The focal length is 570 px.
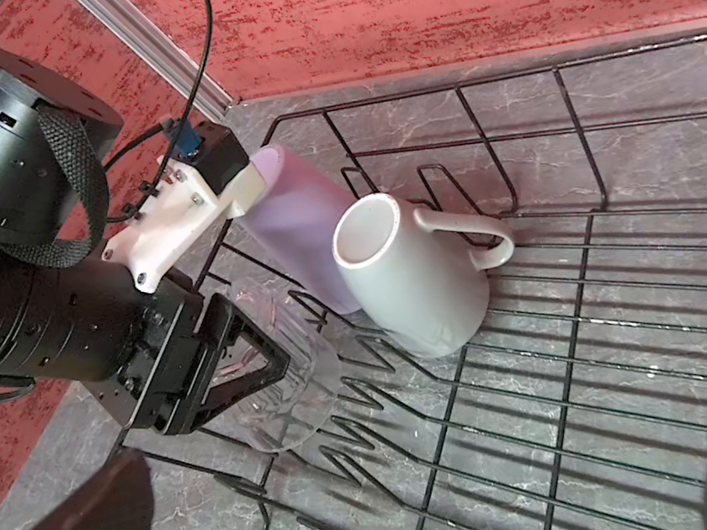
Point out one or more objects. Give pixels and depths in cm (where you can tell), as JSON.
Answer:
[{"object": "grey mug", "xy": [407, 280], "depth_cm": 36.2}, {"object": "clear glass", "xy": [295, 394]}, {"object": "lilac tumbler", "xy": [295, 209], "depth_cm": 42.1}]

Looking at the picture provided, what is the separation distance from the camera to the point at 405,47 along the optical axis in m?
0.642

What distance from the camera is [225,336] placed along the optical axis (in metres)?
0.349

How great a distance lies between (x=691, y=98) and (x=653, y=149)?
0.169ft

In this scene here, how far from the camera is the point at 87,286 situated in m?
0.299

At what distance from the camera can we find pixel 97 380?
1.042 feet

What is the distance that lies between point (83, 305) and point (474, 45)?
1.535 feet

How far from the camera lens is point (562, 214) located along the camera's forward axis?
42.9cm

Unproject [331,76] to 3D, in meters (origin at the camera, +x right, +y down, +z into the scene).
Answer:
(-0.029, -0.243, 0.755)

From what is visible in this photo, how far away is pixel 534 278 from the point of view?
16.66 inches

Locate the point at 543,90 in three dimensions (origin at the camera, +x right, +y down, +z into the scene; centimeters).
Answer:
(18.1, -15.4, 50.3)

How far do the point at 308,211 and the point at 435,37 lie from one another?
297 millimetres

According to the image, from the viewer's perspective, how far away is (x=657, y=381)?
1.133 ft

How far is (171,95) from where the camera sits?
881 millimetres

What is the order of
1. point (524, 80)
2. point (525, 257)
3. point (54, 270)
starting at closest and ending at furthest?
point (54, 270) → point (525, 257) → point (524, 80)

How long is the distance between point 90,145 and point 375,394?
0.968 feet

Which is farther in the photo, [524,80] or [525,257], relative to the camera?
[524,80]

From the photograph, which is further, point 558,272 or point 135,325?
point 558,272
